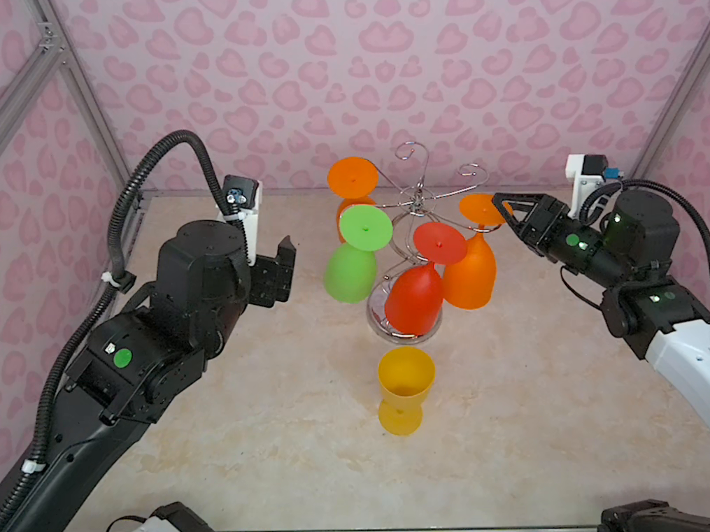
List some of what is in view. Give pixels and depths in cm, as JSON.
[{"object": "yellow plastic wine glass", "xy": [407, 373], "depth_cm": 82.0}, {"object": "red plastic wine glass", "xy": [415, 294], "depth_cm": 76.5}, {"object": "green plastic wine glass", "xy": [350, 268], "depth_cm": 79.4}, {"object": "chrome wire wine glass rack", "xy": [417, 207], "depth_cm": 77.4}]
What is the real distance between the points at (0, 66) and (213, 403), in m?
0.647
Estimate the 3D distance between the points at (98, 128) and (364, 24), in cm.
59.0
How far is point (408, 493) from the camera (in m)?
0.816
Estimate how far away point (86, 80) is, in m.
1.016
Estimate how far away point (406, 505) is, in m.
0.808
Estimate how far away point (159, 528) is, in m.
0.629
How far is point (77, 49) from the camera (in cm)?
97.8
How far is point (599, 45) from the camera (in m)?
0.994
